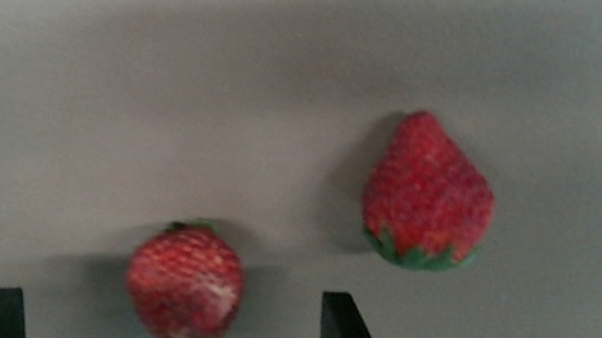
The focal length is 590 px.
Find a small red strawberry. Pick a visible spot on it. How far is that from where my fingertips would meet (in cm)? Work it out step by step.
Where the fingertips would meet: at (177, 311), depth: about 16.4 cm
Small red strawberry: at (428, 201), depth: about 14.0 cm
Forward = object depth - fingertip depth = 14.0 - 16.4 = -2.4 cm
Right of the fingertips: about 6.1 cm
Down from the fingertips: about -3.5 cm
Distance = sqrt(forward^2 + right^2 + down^2) = sqrt((-2.4)^2 + 6.1^2 + (-3.5)^2) = 7.4 cm
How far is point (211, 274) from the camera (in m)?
0.150
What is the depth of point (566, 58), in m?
0.156
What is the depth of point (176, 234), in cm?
15.7
